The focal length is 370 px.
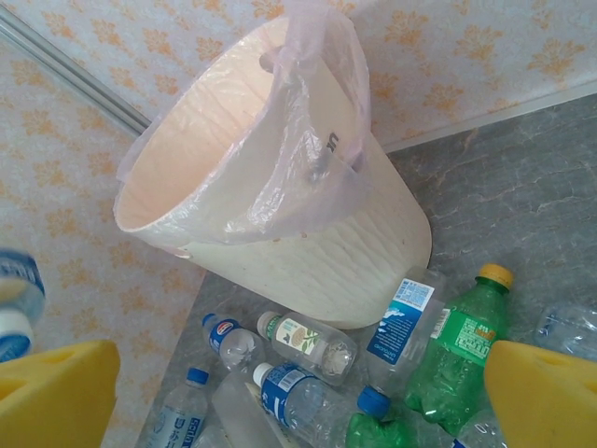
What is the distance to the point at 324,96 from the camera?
271 millimetres

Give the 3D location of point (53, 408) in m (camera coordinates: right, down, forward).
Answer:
(-0.048, 0.036, 0.070)

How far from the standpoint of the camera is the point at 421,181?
53.7cm

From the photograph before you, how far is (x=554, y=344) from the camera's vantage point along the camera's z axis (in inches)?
11.38

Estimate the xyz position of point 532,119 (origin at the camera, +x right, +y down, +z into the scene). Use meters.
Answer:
(0.298, -0.131, 0.469)

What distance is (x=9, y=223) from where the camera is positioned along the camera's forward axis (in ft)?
2.012

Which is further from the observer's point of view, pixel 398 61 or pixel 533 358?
pixel 398 61

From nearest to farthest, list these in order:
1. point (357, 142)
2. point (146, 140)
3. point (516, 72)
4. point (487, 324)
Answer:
point (357, 142) → point (487, 324) → point (146, 140) → point (516, 72)

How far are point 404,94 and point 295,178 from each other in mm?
375

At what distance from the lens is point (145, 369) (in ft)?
2.441

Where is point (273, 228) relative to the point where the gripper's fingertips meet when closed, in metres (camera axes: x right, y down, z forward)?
(-0.022, -0.030, 0.188)

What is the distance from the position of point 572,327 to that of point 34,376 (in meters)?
0.345

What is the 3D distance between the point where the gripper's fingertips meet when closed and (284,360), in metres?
0.460

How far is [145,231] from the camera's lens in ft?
0.982

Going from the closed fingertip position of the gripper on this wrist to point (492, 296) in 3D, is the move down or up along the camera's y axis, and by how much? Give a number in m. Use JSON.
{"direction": "down", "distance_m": 0.036}

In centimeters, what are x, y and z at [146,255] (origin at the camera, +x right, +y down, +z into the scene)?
(-33.3, 7.4, 78.0)

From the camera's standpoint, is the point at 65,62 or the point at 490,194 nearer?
the point at 490,194

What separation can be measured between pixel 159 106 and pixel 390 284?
23.57 inches

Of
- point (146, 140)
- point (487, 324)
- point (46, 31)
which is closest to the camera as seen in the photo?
point (487, 324)

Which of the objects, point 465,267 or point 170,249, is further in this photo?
point 465,267

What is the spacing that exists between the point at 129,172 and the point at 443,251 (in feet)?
1.275

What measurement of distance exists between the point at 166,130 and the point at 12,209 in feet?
1.223

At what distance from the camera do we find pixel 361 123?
1.018ft

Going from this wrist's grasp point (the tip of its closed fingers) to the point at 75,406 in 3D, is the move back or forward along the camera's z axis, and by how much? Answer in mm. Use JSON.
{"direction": "back", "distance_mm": 17}

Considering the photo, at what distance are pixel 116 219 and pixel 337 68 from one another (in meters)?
0.248

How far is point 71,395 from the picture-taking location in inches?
2.94

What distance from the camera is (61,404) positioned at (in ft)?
0.235
